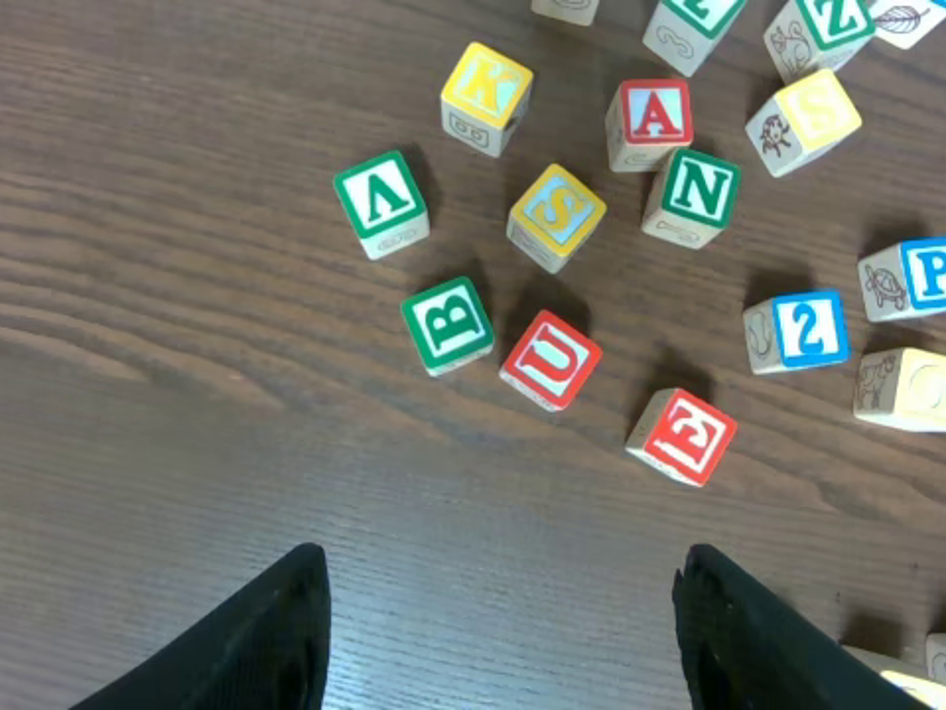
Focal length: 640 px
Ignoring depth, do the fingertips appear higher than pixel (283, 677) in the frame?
yep
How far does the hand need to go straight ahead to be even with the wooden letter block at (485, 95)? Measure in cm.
21.8 cm
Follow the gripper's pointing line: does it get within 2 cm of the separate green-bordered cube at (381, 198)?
nope
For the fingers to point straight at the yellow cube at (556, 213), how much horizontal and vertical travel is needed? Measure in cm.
right: 2.5 cm and up: 0.8 cm
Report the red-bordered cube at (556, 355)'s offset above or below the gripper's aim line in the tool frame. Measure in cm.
down: 4.1 cm
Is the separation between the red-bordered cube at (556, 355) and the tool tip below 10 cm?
nope
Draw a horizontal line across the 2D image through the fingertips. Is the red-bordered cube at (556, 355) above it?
yep
